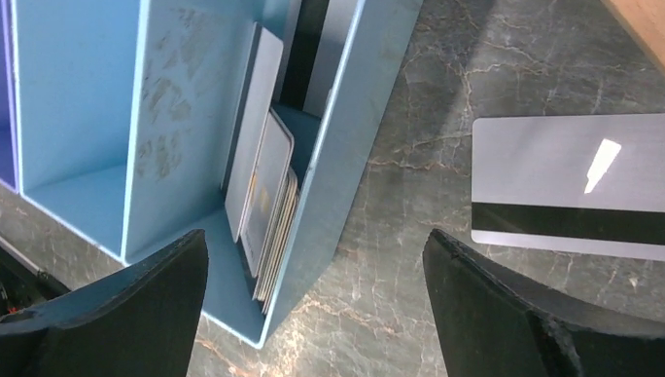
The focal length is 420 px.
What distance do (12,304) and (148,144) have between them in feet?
1.075

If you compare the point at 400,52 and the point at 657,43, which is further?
the point at 400,52

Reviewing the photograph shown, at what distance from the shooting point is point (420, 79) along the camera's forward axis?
17.7 centimetres

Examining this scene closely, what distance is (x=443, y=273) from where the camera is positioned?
4.96 inches

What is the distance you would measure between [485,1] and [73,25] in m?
0.176

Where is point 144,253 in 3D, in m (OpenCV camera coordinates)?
(-0.083, 0.029, 0.181)

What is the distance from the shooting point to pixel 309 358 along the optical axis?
24.7 centimetres

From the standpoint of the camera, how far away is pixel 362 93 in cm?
14.1

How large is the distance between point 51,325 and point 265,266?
87 mm

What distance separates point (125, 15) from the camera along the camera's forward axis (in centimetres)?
20.5

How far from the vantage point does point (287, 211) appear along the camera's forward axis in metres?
0.140

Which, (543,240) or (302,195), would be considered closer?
(302,195)

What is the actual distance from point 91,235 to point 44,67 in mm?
77

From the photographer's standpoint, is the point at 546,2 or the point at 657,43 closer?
the point at 657,43

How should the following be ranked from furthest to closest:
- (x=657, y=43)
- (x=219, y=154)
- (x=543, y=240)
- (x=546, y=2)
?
(x=219, y=154) → (x=543, y=240) → (x=546, y=2) → (x=657, y=43)

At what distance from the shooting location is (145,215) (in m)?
0.171

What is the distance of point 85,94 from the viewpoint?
0.201 m

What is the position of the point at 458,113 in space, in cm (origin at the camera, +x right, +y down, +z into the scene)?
(5.2, -3.1, 17.4)

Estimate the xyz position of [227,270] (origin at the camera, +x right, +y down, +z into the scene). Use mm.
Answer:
(-46, 36, 183)

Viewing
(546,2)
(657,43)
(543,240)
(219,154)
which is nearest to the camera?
(657,43)

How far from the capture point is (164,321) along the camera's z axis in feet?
0.344

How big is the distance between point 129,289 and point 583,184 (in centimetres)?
15.9

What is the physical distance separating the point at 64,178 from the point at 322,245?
0.456ft
